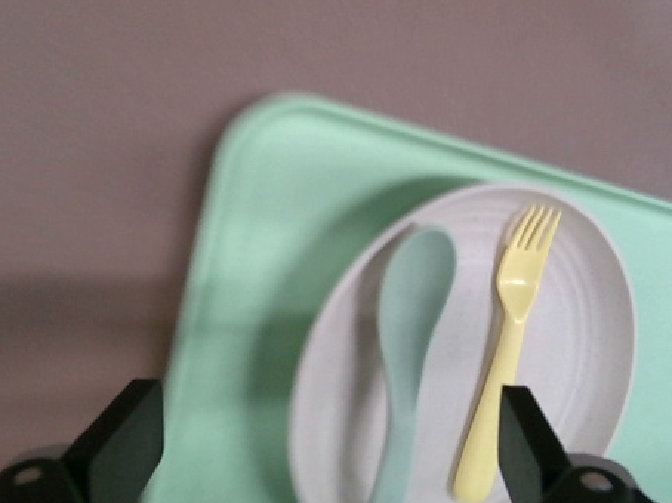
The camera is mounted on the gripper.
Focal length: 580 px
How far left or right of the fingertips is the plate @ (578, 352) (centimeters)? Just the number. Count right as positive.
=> +12.7
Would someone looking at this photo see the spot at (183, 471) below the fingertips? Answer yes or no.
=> Yes
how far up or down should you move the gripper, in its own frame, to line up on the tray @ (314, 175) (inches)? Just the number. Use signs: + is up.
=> +2.6
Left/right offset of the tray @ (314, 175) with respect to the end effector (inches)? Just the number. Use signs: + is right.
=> -0.5
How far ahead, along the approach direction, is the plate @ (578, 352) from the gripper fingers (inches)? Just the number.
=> 6.0
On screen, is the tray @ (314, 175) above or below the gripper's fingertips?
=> Above
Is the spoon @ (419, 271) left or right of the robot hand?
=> right
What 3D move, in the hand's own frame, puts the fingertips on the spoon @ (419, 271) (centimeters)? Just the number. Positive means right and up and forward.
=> [+3.3, +2.3, +9.0]
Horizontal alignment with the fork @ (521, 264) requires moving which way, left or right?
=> right
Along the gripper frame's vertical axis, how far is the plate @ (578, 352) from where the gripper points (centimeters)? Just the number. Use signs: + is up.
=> -3.6
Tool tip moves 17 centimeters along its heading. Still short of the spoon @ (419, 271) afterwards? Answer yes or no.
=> No
